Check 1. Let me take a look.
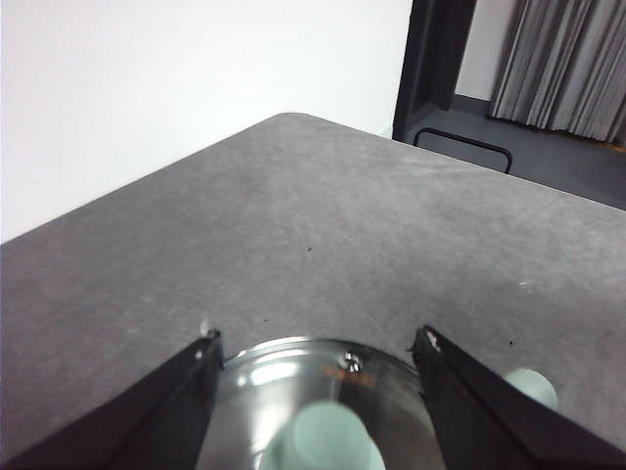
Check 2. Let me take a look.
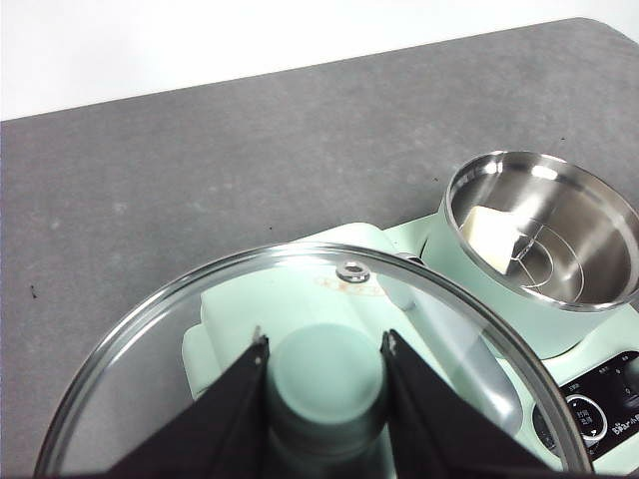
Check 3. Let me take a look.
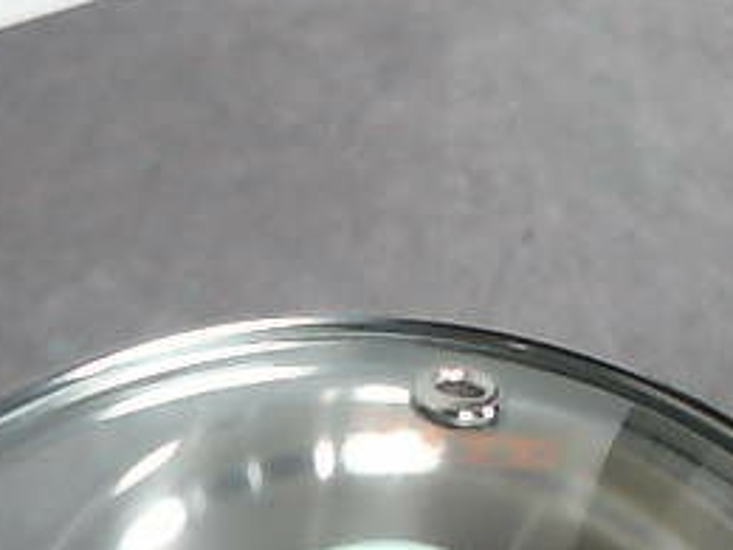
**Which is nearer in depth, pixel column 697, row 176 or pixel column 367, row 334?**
Pixel column 367, row 334.

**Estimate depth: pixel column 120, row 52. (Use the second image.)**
About 0.567 m.

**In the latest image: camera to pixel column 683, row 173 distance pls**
About 0.647 m.

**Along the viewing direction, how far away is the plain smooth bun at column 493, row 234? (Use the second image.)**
About 0.362 m.

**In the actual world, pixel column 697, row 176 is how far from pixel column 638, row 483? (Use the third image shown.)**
About 0.488 m.

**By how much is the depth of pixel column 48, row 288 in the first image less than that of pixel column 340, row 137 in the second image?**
0.148 m.

